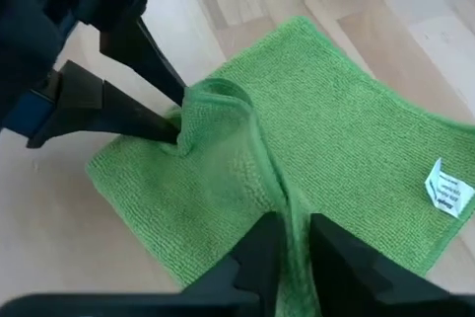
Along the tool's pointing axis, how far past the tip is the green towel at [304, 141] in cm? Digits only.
11.2

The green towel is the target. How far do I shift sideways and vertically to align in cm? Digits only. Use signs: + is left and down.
-1.3, -0.3

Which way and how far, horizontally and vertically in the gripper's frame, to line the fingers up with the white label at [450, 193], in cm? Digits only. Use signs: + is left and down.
-10.3, 2.3

